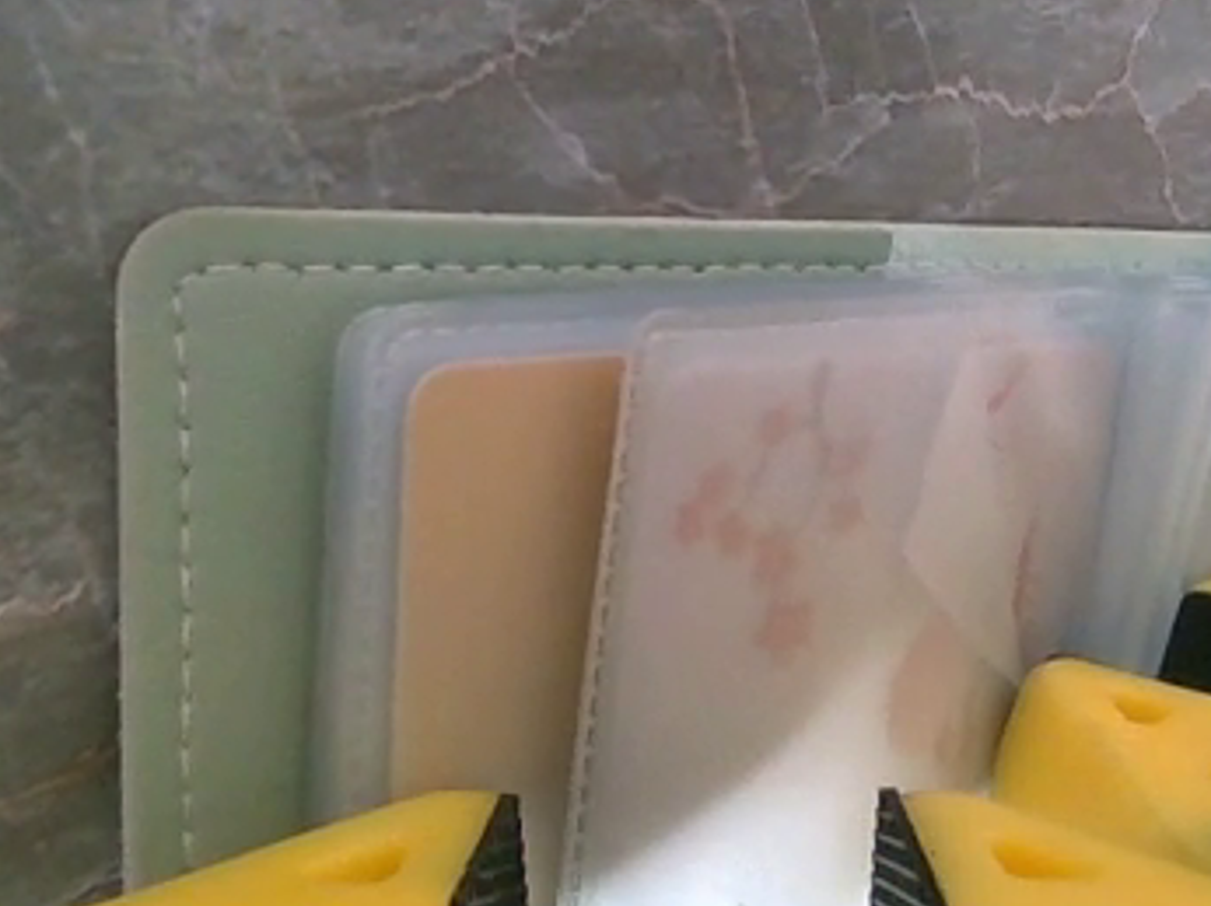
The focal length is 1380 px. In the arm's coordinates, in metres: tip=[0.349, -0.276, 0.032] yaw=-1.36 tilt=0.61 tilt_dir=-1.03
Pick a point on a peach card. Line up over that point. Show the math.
Peach card: pixel (495, 557)
Where the gripper would land: (617, 782)
Error right in the image ≈ -0.007 m
Error up in the image ≈ 0.019 m
Image right, in the arm's axes = (cos(yaw), sin(yaw)) = (cos(-1.36), sin(-1.36)) = (0.209, -0.978)
Image up, in the arm's axes = (-sin(yaw), cos(yaw)) = (0.978, 0.209)
Move = error right × image right + error up × image up = -0.007 × (0.209, -0.978) + 0.019 × (0.978, 0.209) = (0.017, 0.011) m
New position = tip + move = (0.349, -0.276) + (0.017, 0.011) = (0.366, -0.265) m
Length of the move = √(0.017² + 0.011²) = 0.02025 m
Lined up to begin with (within 0.02 m)? 0.02025 ≥ 0.02, so no
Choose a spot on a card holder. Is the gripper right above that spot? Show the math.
Card holder: pixel (236, 519)
Where the gripper would land: (617, 782)
Error right in the image ≈ -0.024 m
Error up in the image ≈ 0.023 m
Image right, in the arm's axes = (cos(yaw), sin(yaw)) = (cos(-1.36), sin(-1.36)) = (0.209, -0.978)
Image up, in the arm's axes = (-sin(yaw), cos(yaw)) = (0.978, 0.209)
Move = error right × image right + error up × image up = -0.024 × (0.209, -0.978) + 0.023 × (0.978, 0.209) = (0.017, 0.028) m
New position = tip + move = (0.349, -0.276) + (0.017, 0.028) = (0.366, -0.248) m
Length of the move = √(0.017² + 0.028²) = 0.033 m
Lined up (within 0.02 m)? 0.033 ≥ 0.02, so no
